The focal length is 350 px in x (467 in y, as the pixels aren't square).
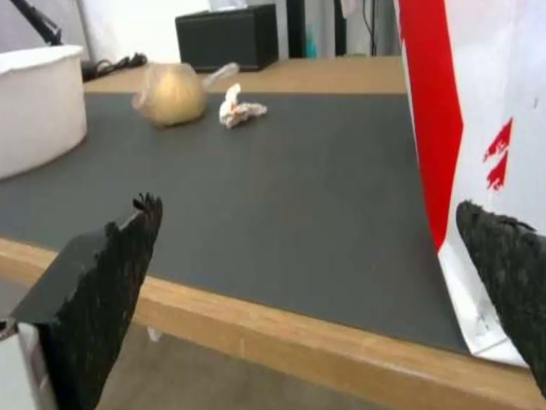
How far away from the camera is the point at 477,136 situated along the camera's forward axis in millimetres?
165

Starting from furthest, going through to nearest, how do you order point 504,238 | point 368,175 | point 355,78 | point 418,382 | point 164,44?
point 164,44, point 355,78, point 368,175, point 418,382, point 504,238

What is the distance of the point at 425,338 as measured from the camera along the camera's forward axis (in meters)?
0.200

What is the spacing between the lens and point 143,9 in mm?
988

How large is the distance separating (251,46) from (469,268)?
0.656 metres

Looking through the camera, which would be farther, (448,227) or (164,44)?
(164,44)

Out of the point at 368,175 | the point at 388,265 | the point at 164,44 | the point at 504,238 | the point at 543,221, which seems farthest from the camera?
the point at 164,44

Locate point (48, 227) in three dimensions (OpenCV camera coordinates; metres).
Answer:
(-0.220, 0.016, 0.346)

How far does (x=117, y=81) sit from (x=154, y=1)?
220mm

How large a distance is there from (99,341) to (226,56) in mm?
756

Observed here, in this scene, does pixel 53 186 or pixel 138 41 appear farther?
pixel 138 41

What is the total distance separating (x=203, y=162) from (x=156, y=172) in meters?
0.056

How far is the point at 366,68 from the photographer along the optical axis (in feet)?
2.281

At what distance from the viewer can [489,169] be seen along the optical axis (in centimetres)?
16.3

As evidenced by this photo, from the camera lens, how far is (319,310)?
0.225 m

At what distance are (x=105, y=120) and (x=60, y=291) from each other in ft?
1.918

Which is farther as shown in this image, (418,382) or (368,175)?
(368,175)

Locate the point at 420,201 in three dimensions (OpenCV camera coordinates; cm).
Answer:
(12.9, -0.2, 30.5)

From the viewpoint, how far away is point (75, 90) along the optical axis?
0.474 meters

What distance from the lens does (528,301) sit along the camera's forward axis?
0.285ft

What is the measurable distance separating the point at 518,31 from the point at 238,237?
0.215 m

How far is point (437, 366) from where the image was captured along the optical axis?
0.618ft

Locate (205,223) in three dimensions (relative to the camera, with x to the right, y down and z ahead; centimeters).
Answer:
(-6.1, 1.3, 31.9)
